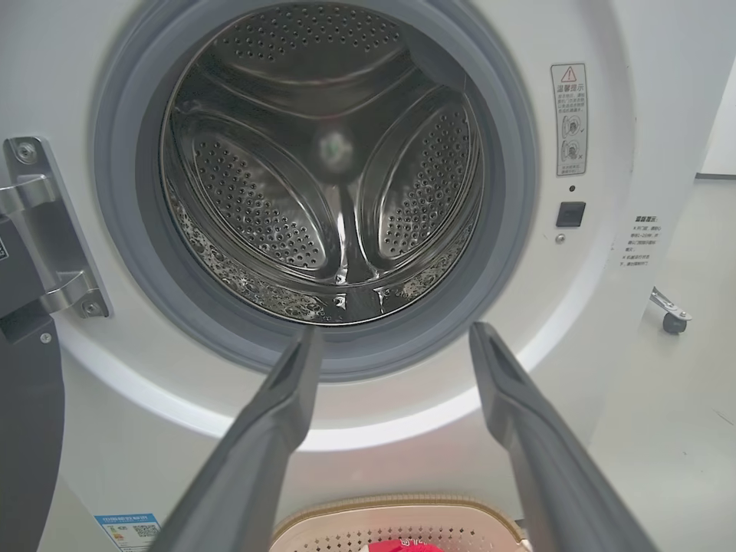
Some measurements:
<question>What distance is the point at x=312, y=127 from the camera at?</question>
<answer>52.1 centimetres</answer>
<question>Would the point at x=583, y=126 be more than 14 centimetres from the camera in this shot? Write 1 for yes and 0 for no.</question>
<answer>1</answer>
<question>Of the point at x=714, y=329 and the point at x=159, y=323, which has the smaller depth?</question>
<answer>the point at x=159, y=323</answer>
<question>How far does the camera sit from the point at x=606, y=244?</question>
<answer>29.0 centimetres</answer>
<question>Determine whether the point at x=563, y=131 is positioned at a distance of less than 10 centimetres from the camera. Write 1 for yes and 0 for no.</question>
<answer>0</answer>
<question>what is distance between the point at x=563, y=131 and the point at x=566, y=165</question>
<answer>2.5 centimetres</answer>
